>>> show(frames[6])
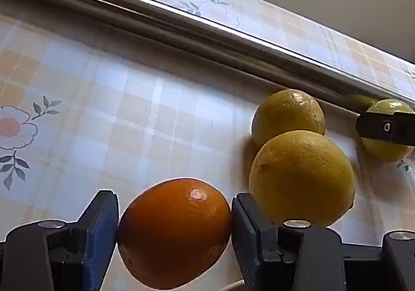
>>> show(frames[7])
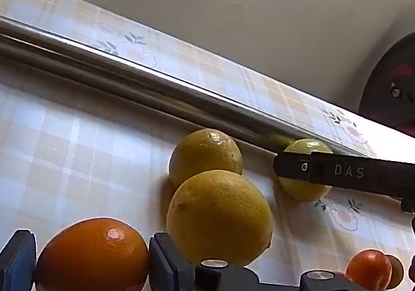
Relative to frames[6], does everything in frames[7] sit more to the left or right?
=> left
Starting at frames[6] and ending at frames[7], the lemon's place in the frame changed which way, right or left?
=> left
